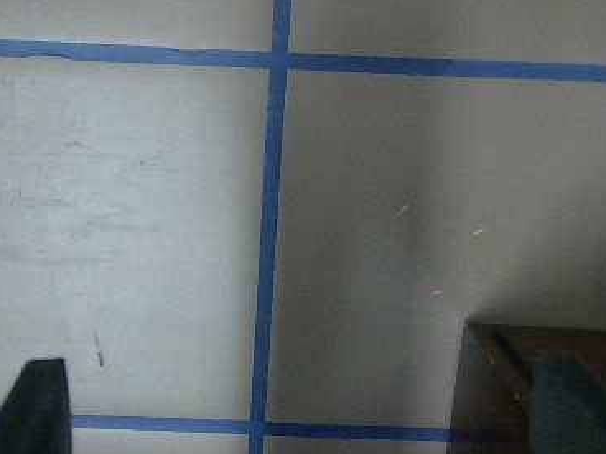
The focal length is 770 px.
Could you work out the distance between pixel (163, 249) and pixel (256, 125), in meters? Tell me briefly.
Pixel (256, 125) lies at a distance from pixel (163, 249) of about 0.094 m.
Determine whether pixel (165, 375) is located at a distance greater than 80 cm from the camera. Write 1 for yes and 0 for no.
0
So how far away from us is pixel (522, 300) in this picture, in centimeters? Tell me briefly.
Seen from the camera, pixel (522, 300) lies at a depth of 48.8 cm.
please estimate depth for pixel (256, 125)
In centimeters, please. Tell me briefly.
Looking through the camera, pixel (256, 125) is about 44.6 cm away.
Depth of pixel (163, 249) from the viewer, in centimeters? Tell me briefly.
Along the camera's viewing axis, pixel (163, 249) is 46.3 cm out.
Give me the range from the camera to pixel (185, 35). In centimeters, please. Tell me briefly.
The distance from the camera to pixel (185, 35) is 42.8 cm.
